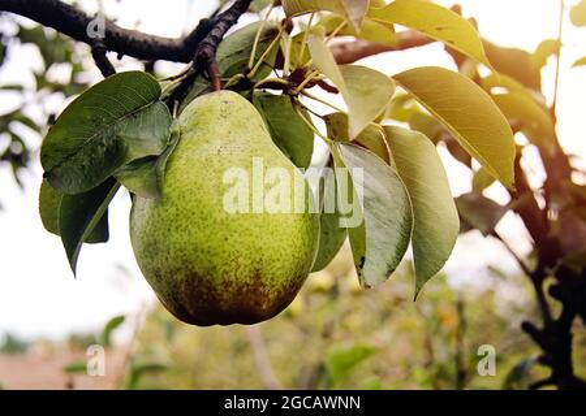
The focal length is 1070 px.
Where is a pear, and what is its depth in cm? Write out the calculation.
Position in the image: (219, 234)
Edge pixels: (222, 91), (227, 323)
Size in the image = √((227 - 222)² + (323 - 91)²) = 232 px
Actual size ≈ 9.8 cm
Distance = focal length × actual size / size in the image = 1070 × 9.8 / 232 = 45.2 cm
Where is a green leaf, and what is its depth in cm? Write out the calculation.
Position in the image: (426, 200)
Edge pixels: (409, 130), (439, 269)
Size in the image = √((439 - 409)² + (269 - 130)²) = 142 px
Actual size ≈ 6.4 cm
Distance = focal length × actual size / size in the image = 1070 × 6.4 / 142 = 48.2 cm
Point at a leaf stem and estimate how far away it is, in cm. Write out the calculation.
Position in the image: (266, 53)
Edge pixels: (249, 77), (284, 27)
Size in the image = √((284 - 249)² + (77 - 27)²) = 61 px
Actual size ≈ 2.8 cm
Distance = focal length × actual size / size in the image = 1070 × 2.8 / 61 = 49.1 cm
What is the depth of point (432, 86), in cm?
49.1
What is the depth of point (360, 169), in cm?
46.4
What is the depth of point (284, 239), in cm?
45.4
